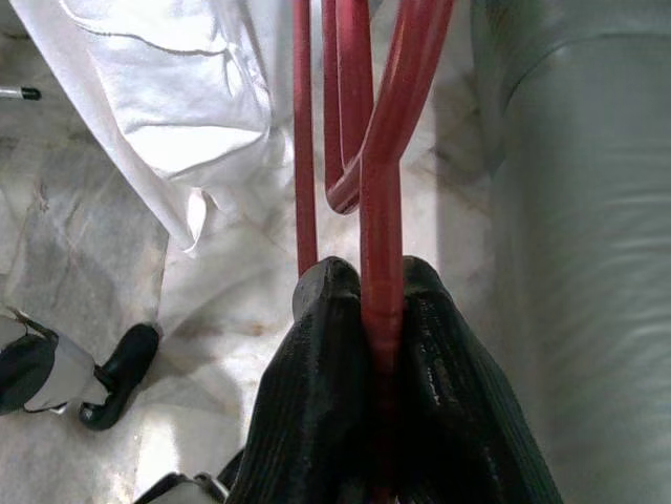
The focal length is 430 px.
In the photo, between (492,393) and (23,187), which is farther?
(23,187)

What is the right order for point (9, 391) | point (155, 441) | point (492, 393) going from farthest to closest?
point (155, 441) → point (9, 391) → point (492, 393)

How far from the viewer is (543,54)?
0.512 m

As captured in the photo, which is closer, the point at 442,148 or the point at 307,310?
the point at 307,310

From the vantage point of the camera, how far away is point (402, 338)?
0.067 m

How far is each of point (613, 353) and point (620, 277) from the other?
70mm

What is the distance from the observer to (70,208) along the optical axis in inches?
33.01

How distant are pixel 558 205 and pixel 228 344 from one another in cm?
56.5

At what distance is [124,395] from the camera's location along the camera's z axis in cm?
69.1

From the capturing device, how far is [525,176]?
517mm

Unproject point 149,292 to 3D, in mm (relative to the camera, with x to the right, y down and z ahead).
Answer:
(-342, 84, 778)

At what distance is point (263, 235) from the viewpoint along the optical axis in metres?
0.815

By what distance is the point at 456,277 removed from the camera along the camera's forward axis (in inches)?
31.92

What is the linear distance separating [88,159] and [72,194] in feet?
0.277

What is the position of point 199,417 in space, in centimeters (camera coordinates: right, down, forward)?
(-22.7, 28.7, 70.8)

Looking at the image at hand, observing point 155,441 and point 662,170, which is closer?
point 662,170

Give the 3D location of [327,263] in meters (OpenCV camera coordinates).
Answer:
(-0.001, 0.003, 0.082)

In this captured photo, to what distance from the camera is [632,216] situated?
0.406 meters

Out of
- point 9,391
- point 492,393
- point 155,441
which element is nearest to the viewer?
point 492,393

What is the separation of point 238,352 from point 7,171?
2.048 feet

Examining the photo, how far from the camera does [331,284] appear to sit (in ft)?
0.241

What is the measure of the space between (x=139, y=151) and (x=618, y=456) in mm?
472
